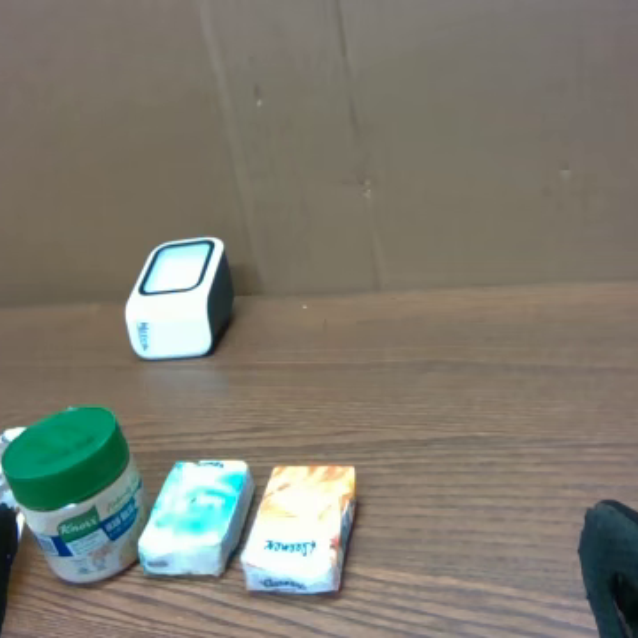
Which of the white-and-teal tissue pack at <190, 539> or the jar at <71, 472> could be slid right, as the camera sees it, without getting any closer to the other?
the white-and-teal tissue pack
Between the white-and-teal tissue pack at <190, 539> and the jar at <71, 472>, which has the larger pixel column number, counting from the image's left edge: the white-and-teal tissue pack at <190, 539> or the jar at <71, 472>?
the white-and-teal tissue pack
